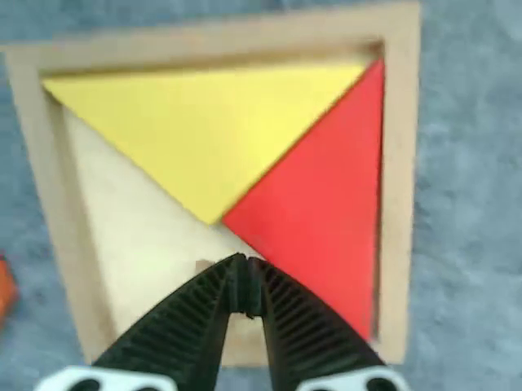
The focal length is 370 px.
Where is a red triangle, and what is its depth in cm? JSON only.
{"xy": [308, 216], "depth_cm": 11.5}
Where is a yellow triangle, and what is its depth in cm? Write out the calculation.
Position in the image: (205, 132)
Opposite edges: (204, 71), (210, 222)
Apparent size = √((210 − 204)² + (222 − 71)²) = 151 px
Real size ≈ 4.6 cm
Depth = focal length × real size / apparent size = 370 × 4.6 / 151 = 11.3 cm
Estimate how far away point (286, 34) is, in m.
0.107
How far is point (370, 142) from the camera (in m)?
0.107
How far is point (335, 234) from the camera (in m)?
0.116
